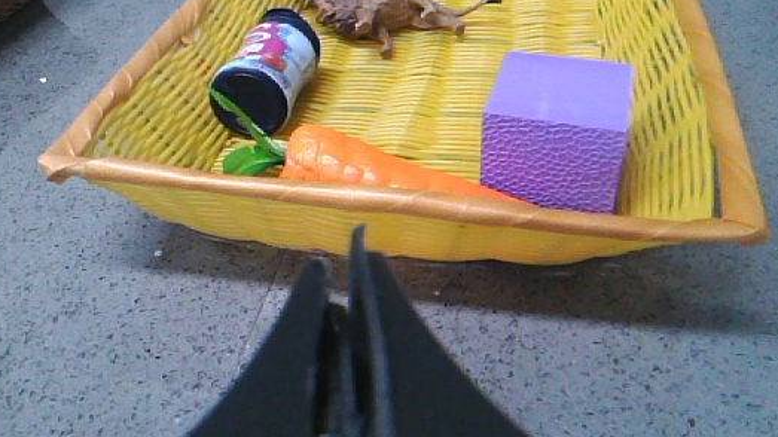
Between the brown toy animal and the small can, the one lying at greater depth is the brown toy animal.
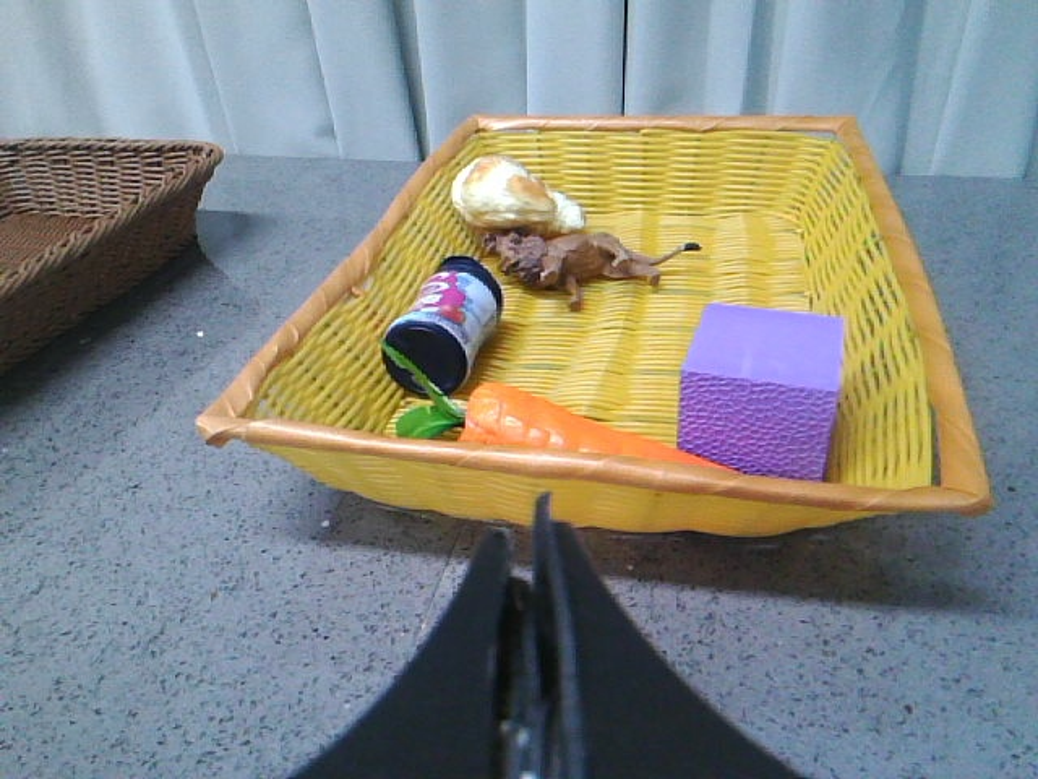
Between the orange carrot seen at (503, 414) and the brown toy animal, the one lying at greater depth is the brown toy animal.
